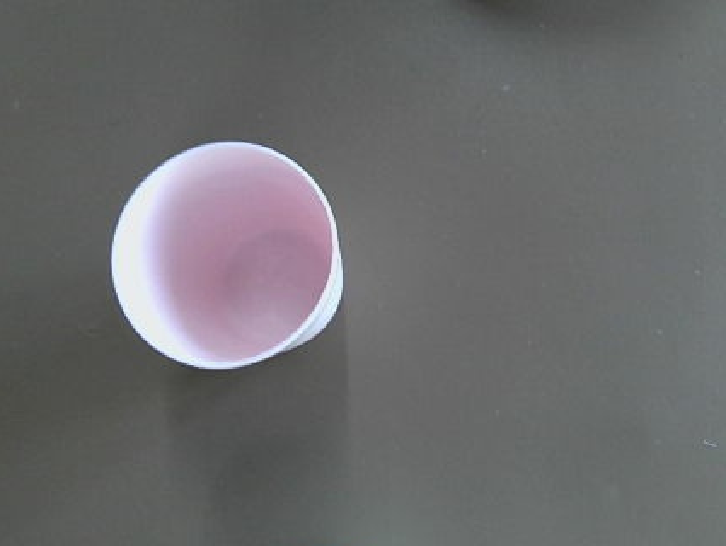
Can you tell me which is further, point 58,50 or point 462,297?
point 58,50

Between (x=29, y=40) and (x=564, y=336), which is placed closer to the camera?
(x=564, y=336)

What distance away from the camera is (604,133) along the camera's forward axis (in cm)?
31.1

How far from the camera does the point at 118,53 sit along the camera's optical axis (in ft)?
1.074

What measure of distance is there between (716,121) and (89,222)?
0.830 feet

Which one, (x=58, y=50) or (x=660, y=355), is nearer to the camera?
(x=660, y=355)

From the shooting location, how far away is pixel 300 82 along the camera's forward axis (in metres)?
0.321

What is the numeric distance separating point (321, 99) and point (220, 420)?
13.3cm

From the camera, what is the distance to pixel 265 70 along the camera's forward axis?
1.059 feet

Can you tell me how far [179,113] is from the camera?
32.3 cm

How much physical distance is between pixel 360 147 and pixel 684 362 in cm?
15.2

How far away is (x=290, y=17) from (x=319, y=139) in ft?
0.171

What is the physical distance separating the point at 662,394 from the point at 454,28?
0.167 meters

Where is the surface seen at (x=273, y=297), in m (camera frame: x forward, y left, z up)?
(0.309, 0.035, -0.010)

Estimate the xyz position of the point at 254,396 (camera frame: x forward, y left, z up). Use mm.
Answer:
(306, 42, -48)

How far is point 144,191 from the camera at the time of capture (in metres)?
0.261

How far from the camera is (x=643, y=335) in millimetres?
300

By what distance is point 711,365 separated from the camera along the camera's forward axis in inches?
11.68

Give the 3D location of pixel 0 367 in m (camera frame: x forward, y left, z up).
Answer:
(0.314, 0.140, -0.037)

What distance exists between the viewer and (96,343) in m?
0.313

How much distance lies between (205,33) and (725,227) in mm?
222
